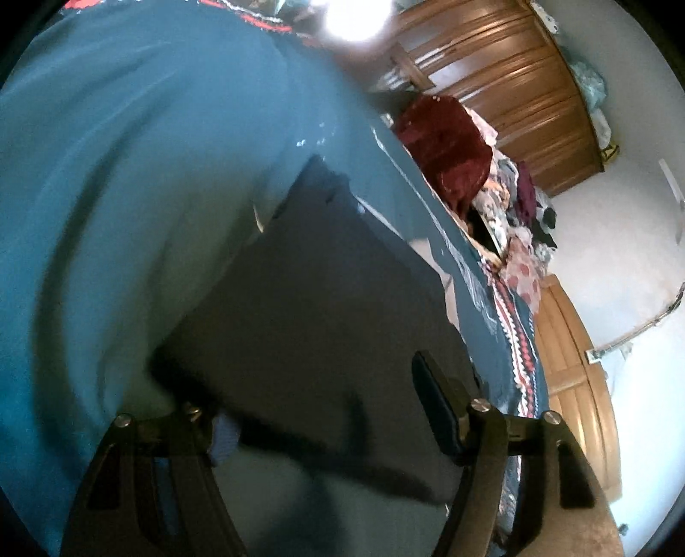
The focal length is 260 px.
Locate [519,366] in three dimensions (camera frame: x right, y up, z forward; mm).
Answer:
(669, -303, 798)

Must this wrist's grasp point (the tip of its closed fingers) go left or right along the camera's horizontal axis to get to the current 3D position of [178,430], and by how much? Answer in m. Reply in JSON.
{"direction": "left", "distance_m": 0.048}

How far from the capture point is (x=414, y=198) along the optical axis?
23.38 inches

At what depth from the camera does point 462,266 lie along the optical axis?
0.787 meters

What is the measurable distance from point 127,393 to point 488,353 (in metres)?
0.748

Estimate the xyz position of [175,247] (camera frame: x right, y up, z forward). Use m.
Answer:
(-0.080, 0.018, 0.107)

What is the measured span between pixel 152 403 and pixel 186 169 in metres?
0.125

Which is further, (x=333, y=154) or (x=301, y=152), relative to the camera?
(x=333, y=154)

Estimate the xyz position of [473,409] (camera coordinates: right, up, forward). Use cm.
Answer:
(4.4, -4.1, 7.3)

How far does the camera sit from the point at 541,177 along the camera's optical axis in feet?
5.785

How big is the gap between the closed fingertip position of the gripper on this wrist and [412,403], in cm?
7.4

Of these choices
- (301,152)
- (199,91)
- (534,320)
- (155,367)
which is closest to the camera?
(155,367)

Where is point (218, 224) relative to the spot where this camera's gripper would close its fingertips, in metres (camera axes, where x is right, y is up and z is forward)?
(-0.069, 0.069, 0.003)

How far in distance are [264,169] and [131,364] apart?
6.44 inches

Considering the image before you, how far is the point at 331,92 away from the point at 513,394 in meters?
0.992

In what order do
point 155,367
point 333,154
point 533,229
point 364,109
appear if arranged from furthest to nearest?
point 533,229, point 364,109, point 333,154, point 155,367

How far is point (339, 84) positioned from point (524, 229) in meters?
1.628

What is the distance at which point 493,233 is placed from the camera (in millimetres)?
1435

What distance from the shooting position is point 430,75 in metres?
1.465

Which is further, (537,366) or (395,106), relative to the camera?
(395,106)

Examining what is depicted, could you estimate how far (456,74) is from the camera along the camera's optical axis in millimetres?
1420

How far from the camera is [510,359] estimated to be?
79.5 cm

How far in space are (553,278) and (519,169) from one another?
2.842 ft

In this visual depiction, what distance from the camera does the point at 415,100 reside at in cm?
129.0

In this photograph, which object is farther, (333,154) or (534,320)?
(534,320)

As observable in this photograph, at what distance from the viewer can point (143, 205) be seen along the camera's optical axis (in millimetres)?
97

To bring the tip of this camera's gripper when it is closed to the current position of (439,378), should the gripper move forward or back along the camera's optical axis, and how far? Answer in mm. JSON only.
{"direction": "back", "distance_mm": 38}
